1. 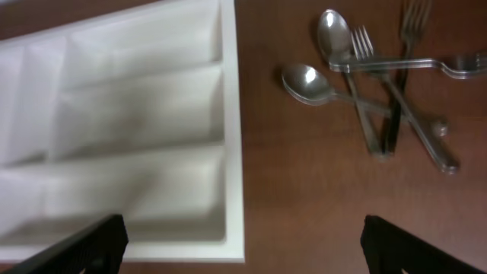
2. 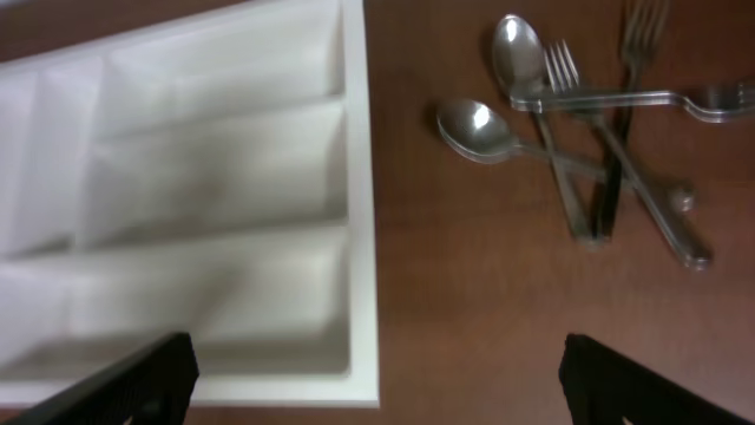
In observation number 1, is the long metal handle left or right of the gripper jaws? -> right
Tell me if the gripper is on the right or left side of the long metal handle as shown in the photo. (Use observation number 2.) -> left
